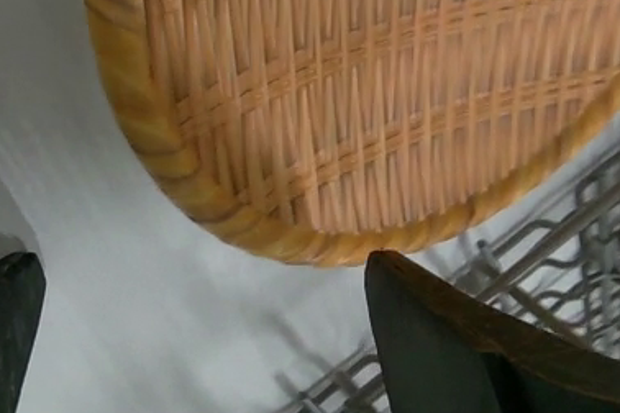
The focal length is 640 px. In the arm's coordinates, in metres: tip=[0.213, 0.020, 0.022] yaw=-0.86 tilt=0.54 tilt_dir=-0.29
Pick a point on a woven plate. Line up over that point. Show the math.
Woven plate: pixel (401, 2)
Spot straight below the gripper: (172, 223)
Gap right in the image ≈ 0.054 m
Gap up in the image ≈ 0.051 m
Image right, in the arm's axes = (cos(yaw), sin(yaw)) = (cos(-0.86), sin(-0.86)) = (0.652, -0.758)
Image up, in the arm's axes = (-sin(yaw), cos(yaw)) = (0.758, 0.652)
Move = gap right · image right + gap up · image up = 0.054 · (0.652, -0.758) + 0.051 · (0.758, 0.652) = (0.074, -0.008) m
Target = tip + move = (0.213, 0.020) + (0.074, -0.008) = (0.287, 0.012) m
Distance to move = √(0.074² + (-0.008)²) = 0.074 m
Already lined up (within 0.02 m)? 0.074 ≥ 0.02, so no
